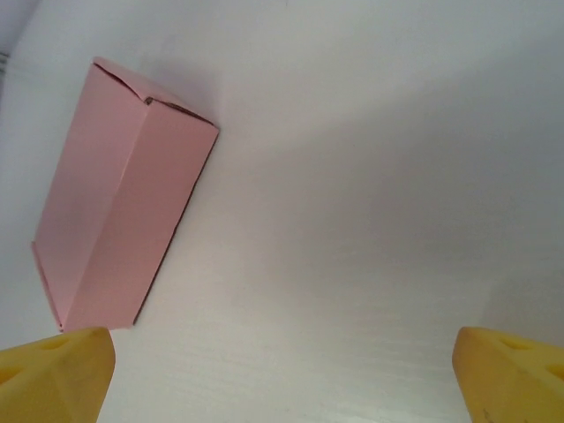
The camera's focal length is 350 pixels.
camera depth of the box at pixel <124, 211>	184 millimetres
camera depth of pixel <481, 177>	104 millimetres
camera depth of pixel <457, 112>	112 millimetres
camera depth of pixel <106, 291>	203 millimetres
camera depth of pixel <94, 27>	361 millimetres
